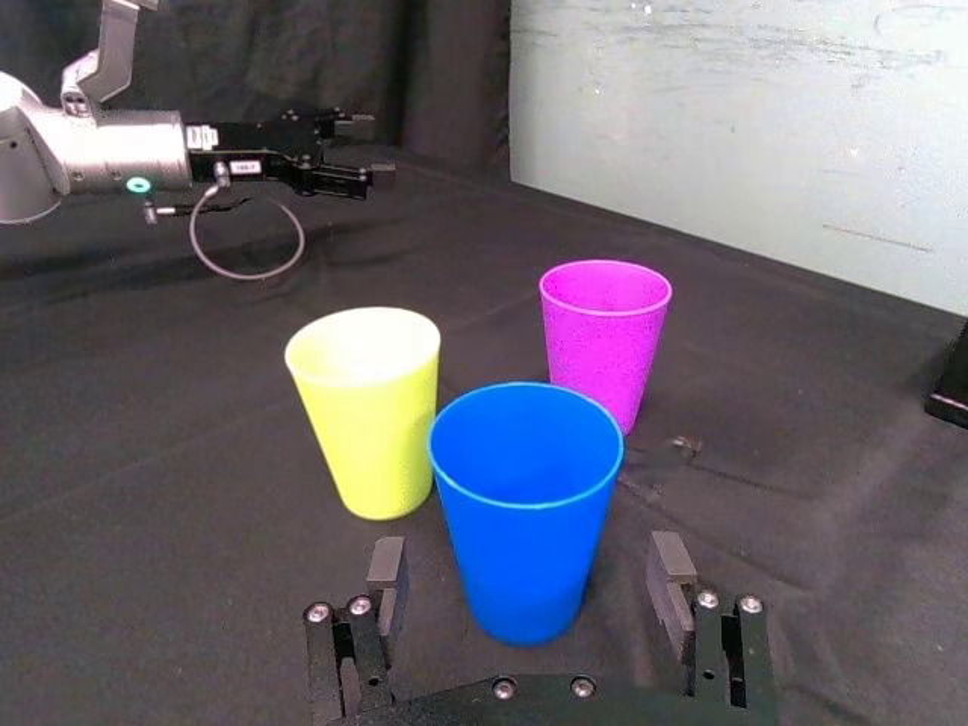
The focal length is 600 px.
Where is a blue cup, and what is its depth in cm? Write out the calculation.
Position in the image: (525, 454)
Endpoints: (477, 621), (543, 385)
Span in the image = sqrt((543 - 477)**2 + (621 - 385)**2) = 245 px
Real span ~ 9.1 cm
Distance = focal length * real span / span in the image = 600 * 9.1 / 245 = 22.3 cm
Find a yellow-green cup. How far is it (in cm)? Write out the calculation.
Position in the image: (360, 363)
Endpoints: (362, 309), (362, 516)
Span in the image = 516 - 309 = 207 px
Real span ~ 9.4 cm
Distance = focal length * real span / span in the image = 600 * 9.4 / 207 = 27.2 cm
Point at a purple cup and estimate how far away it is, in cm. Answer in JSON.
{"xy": [620, 298], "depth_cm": 32.3}
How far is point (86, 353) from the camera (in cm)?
40.7
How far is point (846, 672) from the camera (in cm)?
20.8
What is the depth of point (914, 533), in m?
0.26
